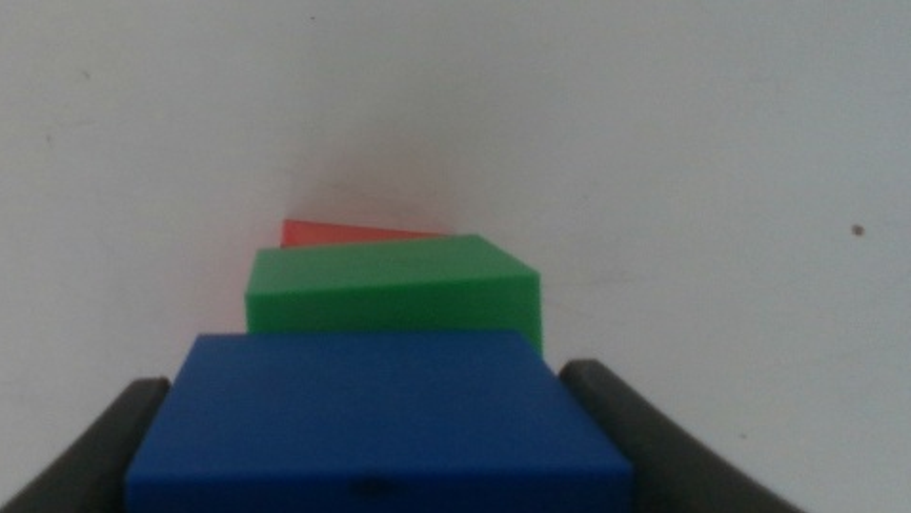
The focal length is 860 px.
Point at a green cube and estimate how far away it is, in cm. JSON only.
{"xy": [336, 275], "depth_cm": 18.1}
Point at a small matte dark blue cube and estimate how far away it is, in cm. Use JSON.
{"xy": [344, 447], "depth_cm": 10.3}
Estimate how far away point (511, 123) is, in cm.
24.5
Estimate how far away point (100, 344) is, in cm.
24.2
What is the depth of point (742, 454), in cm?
25.9
